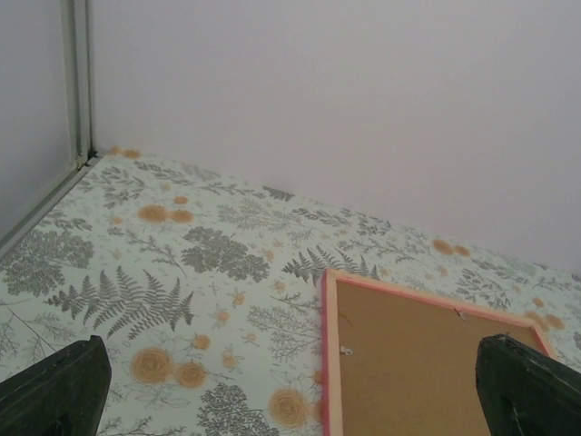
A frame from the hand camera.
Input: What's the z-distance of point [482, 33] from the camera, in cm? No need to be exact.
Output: 52 cm.
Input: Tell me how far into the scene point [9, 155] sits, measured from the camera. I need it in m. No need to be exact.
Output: 0.48 m.
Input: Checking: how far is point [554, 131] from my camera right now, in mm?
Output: 596 mm.
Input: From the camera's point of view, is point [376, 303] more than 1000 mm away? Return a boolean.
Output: False
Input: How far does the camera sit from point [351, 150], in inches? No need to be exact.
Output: 25 in.
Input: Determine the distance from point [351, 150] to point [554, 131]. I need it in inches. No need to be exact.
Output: 12 in.
